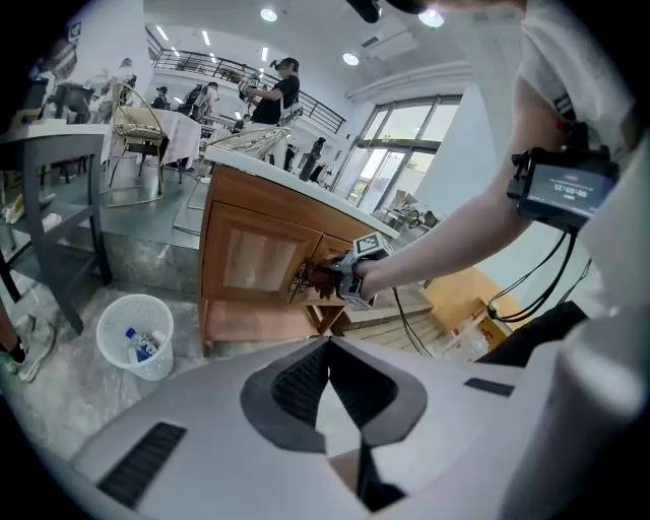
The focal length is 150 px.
What's the range from the camera to the cloth at (321, 280), in meters? A rough figure will do. 0.43
What's the range from the camera to the surface at (316, 265), in meters? A rough figure will do. 0.45
What's the range from the camera to the surface at (352, 333), in meters? A rough figure will do. 0.98
What's the range from the camera to the surface at (372, 136), in meters? A rough figure will do. 3.91
What's the range from the camera to the surface at (219, 143), in meters? A rough figure will do. 0.55
What's the range from the camera to the surface at (316, 238), in meters? A rough figure will do. 0.42
